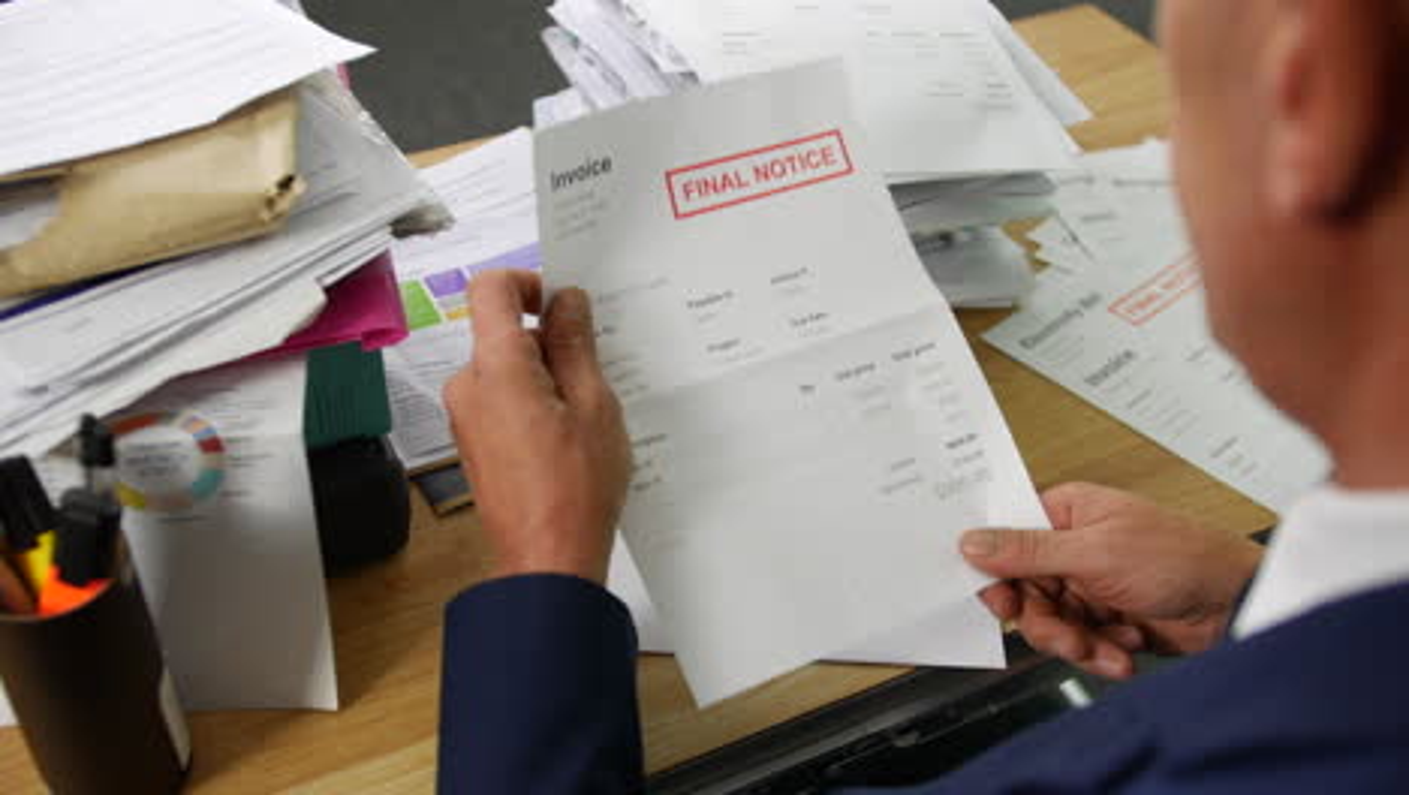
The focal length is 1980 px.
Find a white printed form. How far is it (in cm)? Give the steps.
Position in the image: (778, 377)
Edge pixels: (681, 94), (868, 636)
Size in the image = sqrt((868 - 681)^2 + (636 - 94)^2) = 573 px
Actual size: about 27.0 cm
Depth = focal length * actual size / size in the image = 1980 * 27.0 / 573 = 93.3 cm
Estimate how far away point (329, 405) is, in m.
0.943
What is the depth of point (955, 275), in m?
1.163
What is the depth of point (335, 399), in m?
0.942
